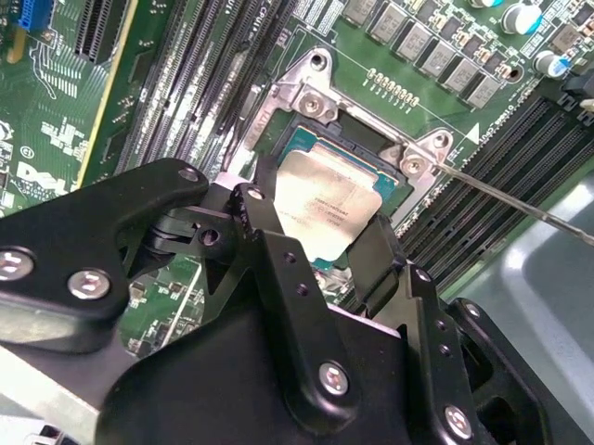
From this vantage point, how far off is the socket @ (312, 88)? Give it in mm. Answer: Looks like 131 millimeters.
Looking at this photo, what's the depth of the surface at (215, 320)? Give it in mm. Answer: Its depth is about 73 millimeters.
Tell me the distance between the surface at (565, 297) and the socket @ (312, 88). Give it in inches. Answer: About 5.1 inches, straight-line.
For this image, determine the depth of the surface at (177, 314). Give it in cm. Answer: I'd say 19.9 centimeters.
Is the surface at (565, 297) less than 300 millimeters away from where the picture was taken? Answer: yes
